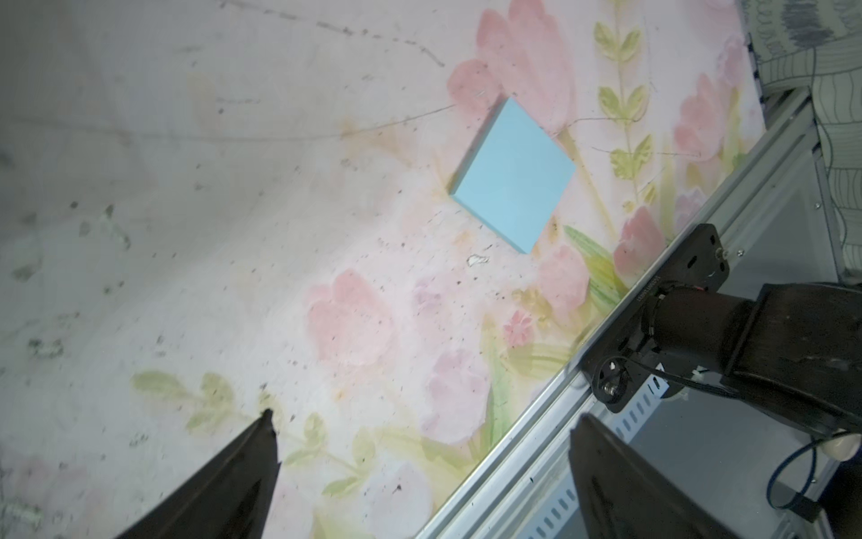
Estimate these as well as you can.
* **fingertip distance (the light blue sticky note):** 18.2 cm.
